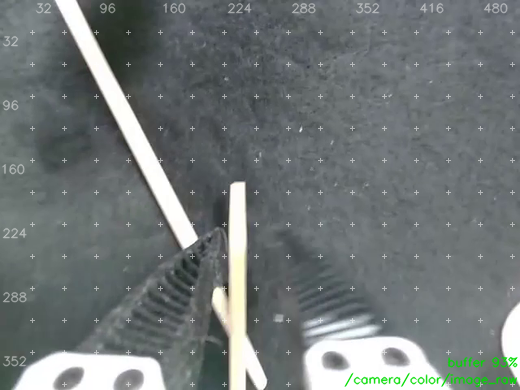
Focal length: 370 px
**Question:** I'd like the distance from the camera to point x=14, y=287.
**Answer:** 125 mm

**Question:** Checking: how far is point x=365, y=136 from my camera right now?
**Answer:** 149 mm

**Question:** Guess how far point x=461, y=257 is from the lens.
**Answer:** 161 mm

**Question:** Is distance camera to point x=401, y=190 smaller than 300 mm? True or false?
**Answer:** true

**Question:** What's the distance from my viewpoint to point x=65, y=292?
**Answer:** 128 mm

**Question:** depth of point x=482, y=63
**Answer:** 158 mm

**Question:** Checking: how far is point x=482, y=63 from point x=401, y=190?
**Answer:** 66 mm

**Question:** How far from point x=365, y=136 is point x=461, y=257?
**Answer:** 69 mm

